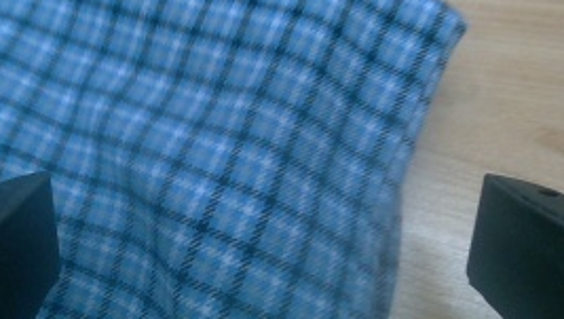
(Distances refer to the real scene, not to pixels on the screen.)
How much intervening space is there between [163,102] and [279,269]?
47mm

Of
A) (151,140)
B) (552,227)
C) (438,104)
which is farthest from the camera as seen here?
(438,104)

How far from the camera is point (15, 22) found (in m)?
0.110

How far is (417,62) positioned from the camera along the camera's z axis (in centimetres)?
11.6

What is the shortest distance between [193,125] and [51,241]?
3.9 cm

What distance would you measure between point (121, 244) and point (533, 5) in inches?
5.45

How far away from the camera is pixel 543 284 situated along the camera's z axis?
0.082 m

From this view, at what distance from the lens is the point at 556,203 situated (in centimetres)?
8.3

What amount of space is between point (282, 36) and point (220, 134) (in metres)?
0.028

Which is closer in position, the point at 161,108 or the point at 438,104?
the point at 161,108

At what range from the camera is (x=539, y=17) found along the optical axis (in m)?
0.148

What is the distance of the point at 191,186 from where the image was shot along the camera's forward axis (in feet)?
0.319

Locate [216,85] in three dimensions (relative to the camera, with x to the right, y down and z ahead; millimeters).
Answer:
(-16, -17, 107)

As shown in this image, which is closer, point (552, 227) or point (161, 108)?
point (552, 227)

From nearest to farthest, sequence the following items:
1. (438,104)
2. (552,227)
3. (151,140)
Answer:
(552,227), (151,140), (438,104)

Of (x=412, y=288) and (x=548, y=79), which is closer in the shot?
(x=412, y=288)

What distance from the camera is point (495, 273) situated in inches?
3.63

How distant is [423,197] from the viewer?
0.127 metres

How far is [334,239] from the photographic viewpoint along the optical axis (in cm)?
10.3

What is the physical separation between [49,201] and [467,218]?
0.101 m

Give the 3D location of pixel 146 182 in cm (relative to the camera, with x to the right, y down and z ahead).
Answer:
(-3.0, 0.5, 9.8)

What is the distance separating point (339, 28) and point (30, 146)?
0.079 m

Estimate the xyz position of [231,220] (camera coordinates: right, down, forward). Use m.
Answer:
(-0.011, 0.013, 0.095)
